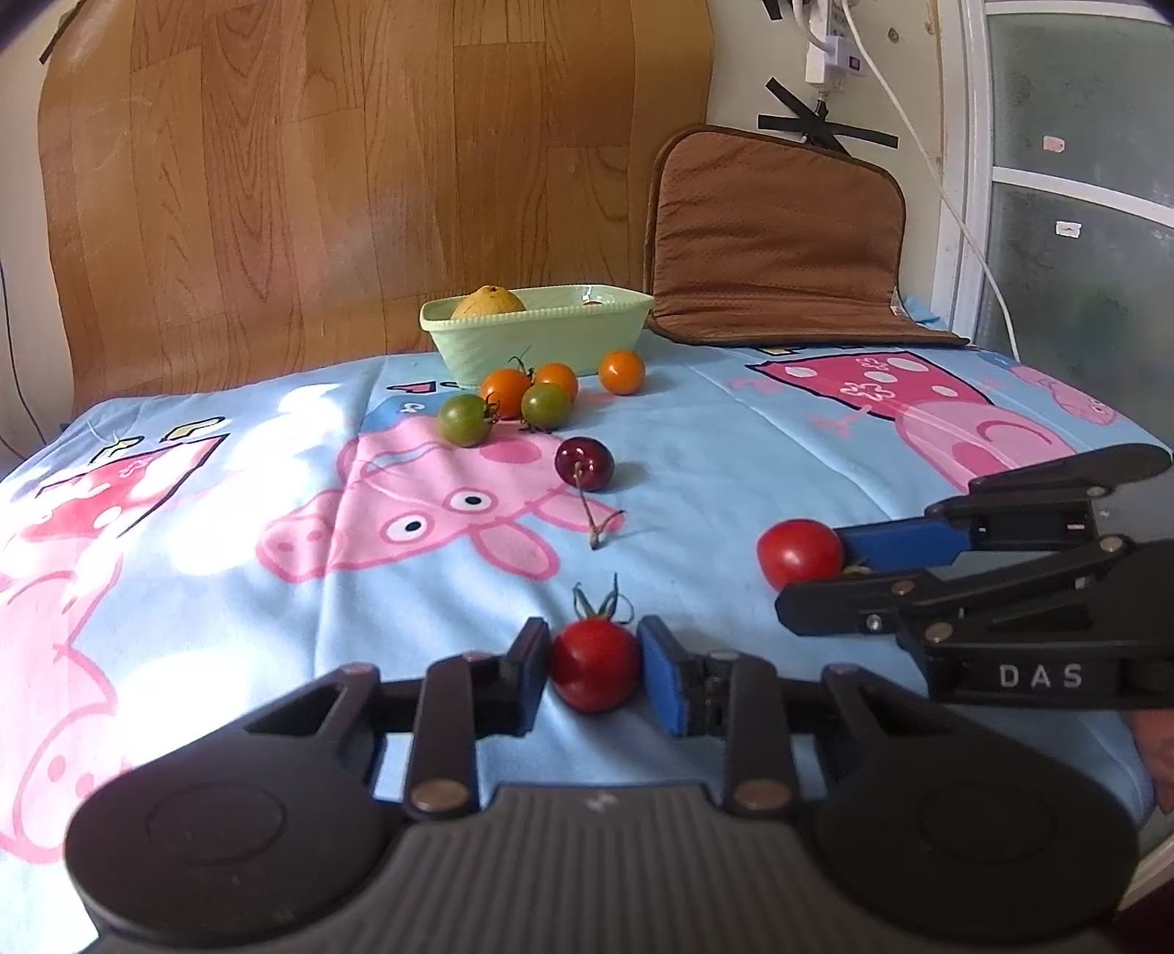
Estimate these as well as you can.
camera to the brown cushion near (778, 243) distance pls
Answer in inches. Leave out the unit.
22.4
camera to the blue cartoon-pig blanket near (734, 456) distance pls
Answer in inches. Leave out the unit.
10.8
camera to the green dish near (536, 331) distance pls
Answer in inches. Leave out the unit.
14.1
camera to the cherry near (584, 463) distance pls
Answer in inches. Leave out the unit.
9.4
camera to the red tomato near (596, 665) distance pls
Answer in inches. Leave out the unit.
5.4
